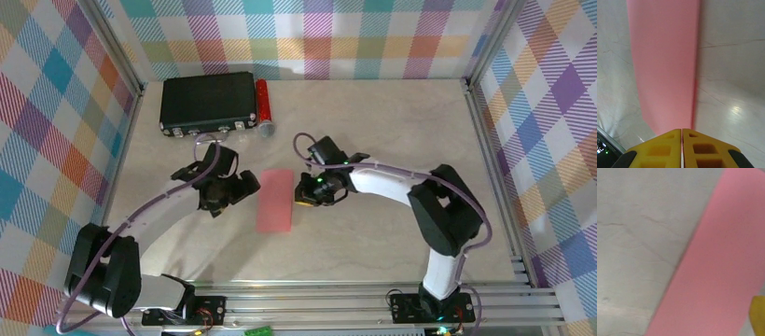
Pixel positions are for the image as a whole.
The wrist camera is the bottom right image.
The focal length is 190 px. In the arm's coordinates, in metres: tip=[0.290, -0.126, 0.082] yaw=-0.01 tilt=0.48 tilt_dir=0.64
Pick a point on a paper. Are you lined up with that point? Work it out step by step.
Paper: at (737, 273)
Where the gripper would land: (625, 266)
Gap right in the picture ≈ 0.112 m
Gap up in the picture ≈ -0.021 m
Picture right, in the arm's axes = (cos(yaw), sin(yaw)) = (cos(-0.01), sin(-0.01)) = (1.000, -0.010)
Picture up, in the arm's axes = (-sin(yaw), cos(yaw)) = (0.010, 1.000)
Move = gap right × picture right + gap up × picture up = 0.112 × (1.000, -0.010) + (-0.021) × (0.010, 1.000) = (0.112, -0.022) m
Goal = tip + move = (0.290, -0.126) + (0.112, -0.022) = (0.402, -0.148) m
Length of the move = √(0.112² + (-0.022)²) = 0.114 m
Lined up (within 0.02 m)? 0.114 ≥ 0.02, so no
